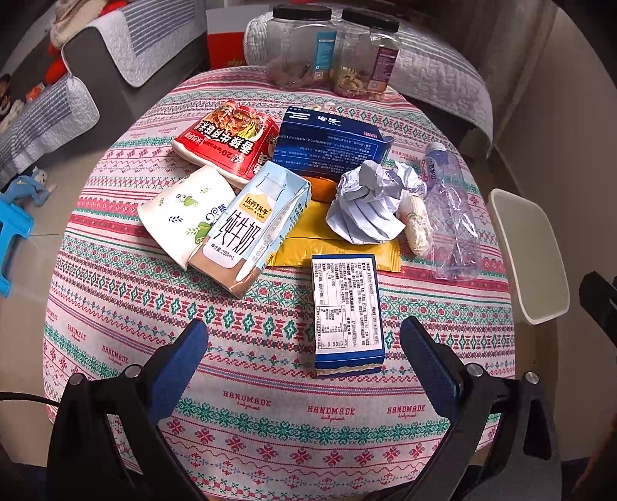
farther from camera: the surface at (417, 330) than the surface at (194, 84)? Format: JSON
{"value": false}
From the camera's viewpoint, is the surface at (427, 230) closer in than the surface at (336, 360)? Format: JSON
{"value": false}
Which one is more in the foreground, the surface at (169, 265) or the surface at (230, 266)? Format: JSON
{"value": "surface at (230, 266)"}
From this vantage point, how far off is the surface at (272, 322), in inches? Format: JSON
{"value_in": 7.7}
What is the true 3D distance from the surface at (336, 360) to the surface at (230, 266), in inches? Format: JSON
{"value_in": 4.3}
